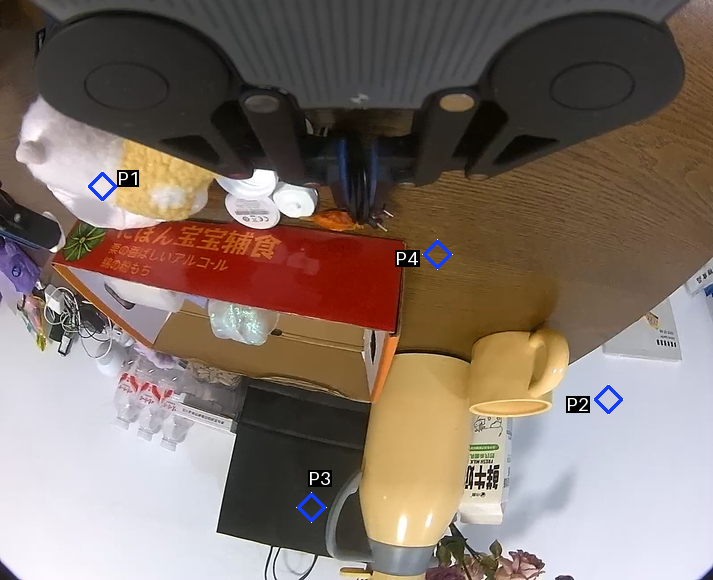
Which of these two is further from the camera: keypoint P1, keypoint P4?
Keypoint P4.
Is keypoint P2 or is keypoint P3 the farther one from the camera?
Keypoint P2.
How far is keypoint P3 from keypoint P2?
~74.2 centimetres.
